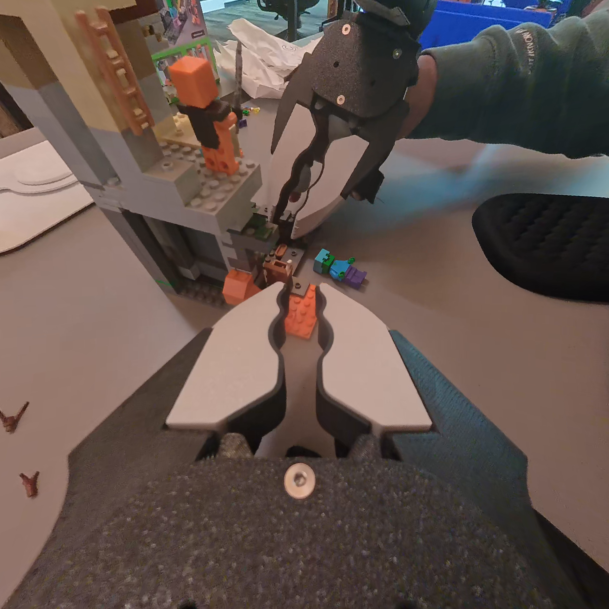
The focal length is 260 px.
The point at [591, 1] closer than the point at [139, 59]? no
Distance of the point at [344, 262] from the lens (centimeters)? 21.8
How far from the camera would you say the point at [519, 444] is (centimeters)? 15.3
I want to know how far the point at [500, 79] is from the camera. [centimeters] 21.0
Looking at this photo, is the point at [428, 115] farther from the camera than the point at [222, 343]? yes
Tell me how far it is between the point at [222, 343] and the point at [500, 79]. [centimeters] 30.0
